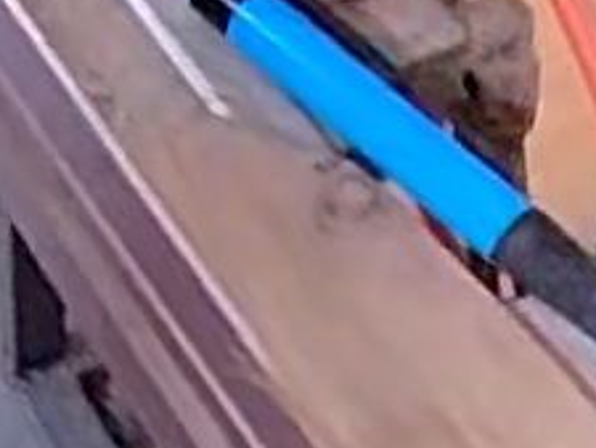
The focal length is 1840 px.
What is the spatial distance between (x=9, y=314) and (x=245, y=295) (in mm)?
1295

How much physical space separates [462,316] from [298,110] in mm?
49

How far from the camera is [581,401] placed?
11.89 inches

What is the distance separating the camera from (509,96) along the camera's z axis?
374 mm

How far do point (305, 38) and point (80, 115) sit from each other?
1.87 inches

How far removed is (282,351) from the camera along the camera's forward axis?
0.979ft

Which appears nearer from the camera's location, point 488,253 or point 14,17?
point 488,253

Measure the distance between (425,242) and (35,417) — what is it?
1227 millimetres

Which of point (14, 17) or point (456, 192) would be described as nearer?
point (456, 192)

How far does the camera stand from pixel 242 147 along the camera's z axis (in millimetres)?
320

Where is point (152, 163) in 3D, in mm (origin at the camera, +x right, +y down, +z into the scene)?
(-26, -11, 327)

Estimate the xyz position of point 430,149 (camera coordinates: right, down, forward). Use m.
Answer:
(0.023, -0.013, 0.320)

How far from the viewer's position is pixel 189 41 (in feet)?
1.103

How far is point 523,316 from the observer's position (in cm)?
31.0

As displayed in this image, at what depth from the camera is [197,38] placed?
33.6cm

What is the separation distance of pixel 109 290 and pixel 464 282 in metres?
0.090

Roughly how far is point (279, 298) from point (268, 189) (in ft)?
0.077

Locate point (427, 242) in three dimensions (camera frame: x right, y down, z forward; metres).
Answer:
(0.022, 0.003, 0.317)

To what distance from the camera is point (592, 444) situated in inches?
11.74

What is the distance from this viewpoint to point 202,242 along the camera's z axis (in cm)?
31.3
